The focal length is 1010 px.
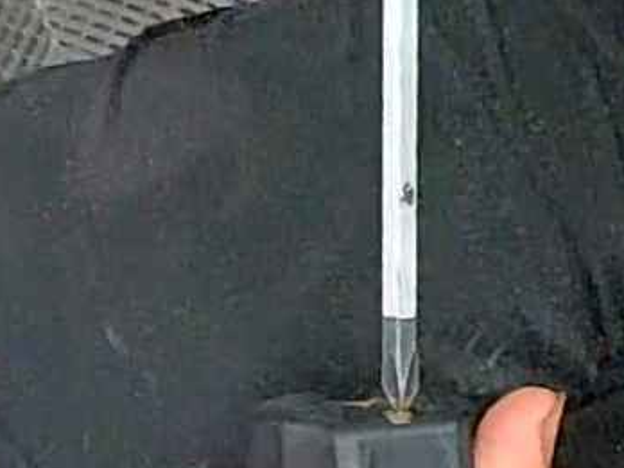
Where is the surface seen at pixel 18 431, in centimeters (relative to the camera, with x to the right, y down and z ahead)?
(-6.6, 4.4, 22.2)

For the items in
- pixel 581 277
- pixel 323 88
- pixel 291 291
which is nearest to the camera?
pixel 291 291

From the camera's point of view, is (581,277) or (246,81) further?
(581,277)

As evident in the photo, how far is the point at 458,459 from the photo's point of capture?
0.622 ft

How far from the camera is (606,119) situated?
341 millimetres

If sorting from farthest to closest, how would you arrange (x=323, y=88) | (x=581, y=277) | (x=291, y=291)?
(x=581, y=277) → (x=323, y=88) → (x=291, y=291)

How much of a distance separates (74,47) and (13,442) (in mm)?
640

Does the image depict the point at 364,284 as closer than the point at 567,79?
Yes

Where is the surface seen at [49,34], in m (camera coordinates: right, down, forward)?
(-0.214, -0.162, 0.813)

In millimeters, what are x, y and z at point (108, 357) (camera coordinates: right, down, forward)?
(-47, 29, 231)

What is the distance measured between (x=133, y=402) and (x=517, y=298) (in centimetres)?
14.3

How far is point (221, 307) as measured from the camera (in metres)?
0.24

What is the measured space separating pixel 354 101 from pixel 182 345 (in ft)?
0.26

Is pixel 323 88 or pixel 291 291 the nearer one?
pixel 291 291

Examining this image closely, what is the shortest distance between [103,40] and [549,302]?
58.7cm

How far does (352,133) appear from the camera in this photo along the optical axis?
258mm

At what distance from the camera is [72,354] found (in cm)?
22.8

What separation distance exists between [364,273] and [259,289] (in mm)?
26

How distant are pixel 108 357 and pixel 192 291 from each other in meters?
0.03

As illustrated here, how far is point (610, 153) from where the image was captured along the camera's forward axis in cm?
33.6

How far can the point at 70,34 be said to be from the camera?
0.82 m

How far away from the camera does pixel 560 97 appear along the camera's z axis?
34.3cm

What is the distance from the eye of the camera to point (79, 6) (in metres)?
0.83
